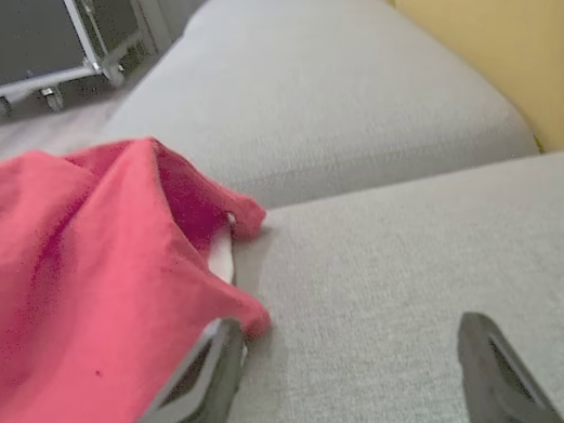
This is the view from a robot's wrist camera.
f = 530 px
Estimate the distance between the camera and the spot at 113,225. Roughly is fine. Say it as you would aloud. twenty-four centimetres
Estimate the depth separation of the spot at 473,14 relative to the spot at 37,330. Roughly is fine. Say it as you would aloud. fifty-seven centimetres
which one closer to camera, the spot at 146,239 or the spot at 152,4? the spot at 146,239
Give me the range from the camera to the spot at 128,23. Roughly is fine. Say it as you would aloud. three hundred eight centimetres
Compute the depth of the spot at 78,228 in camera coordinates. Roughly is fine. Say it as you would aloud. twenty-four centimetres
